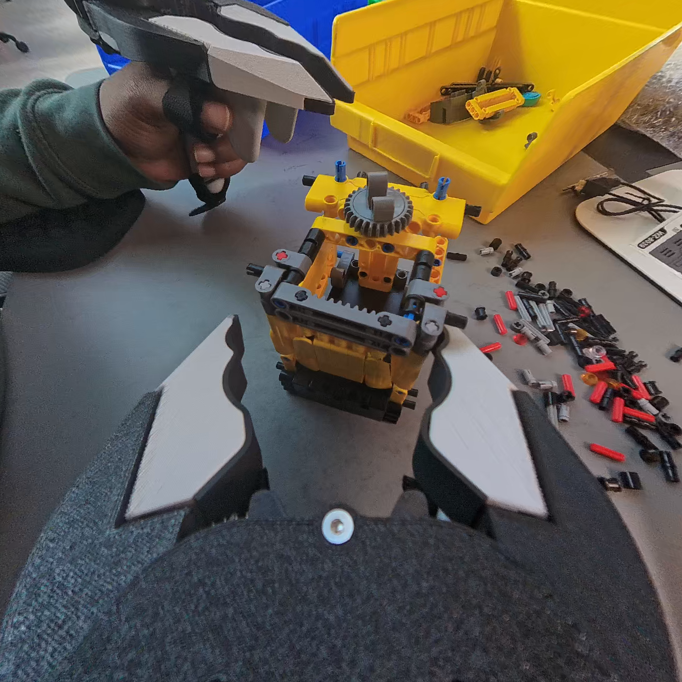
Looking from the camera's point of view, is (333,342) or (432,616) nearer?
(432,616)

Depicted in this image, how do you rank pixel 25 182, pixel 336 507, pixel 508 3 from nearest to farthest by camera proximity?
1. pixel 336 507
2. pixel 25 182
3. pixel 508 3

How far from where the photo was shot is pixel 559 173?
30.2 cm

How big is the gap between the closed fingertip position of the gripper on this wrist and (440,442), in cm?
9.4

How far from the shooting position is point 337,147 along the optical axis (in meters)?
0.34

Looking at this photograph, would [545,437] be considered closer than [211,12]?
Yes

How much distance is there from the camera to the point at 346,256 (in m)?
0.17

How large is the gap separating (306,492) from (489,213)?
0.860ft

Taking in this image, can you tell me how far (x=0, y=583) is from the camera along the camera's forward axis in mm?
141

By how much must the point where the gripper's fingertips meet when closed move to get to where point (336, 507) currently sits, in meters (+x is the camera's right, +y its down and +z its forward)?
(-0.002, 0.105, 0.003)

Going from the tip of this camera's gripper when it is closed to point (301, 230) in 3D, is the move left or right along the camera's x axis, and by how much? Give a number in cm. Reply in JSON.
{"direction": "left", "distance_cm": 3.7}

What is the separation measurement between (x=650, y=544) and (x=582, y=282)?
17.6 centimetres

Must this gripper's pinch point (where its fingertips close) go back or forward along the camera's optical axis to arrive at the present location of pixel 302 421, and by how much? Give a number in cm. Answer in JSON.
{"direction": "forward", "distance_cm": 2.7}

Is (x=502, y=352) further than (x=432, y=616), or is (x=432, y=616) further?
(x=502, y=352)

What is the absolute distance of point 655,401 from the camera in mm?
175

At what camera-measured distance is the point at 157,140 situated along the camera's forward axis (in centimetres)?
20.9

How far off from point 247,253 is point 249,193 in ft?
0.28

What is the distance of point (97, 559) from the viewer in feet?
0.17

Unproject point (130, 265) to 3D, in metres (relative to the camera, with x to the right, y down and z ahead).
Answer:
(-0.181, -0.065, 0.247)

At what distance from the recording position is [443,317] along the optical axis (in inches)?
3.98

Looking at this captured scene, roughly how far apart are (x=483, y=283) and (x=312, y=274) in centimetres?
16.4

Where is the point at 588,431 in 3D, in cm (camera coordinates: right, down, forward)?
(15.0, 5.5, 17.3)

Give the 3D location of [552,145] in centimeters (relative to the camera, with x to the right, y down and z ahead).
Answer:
(16.3, -15.1, 22.0)

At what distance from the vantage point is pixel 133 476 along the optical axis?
2.48 inches

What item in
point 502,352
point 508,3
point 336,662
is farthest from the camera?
point 508,3

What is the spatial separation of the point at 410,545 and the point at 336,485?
0.401 feet

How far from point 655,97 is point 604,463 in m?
0.42
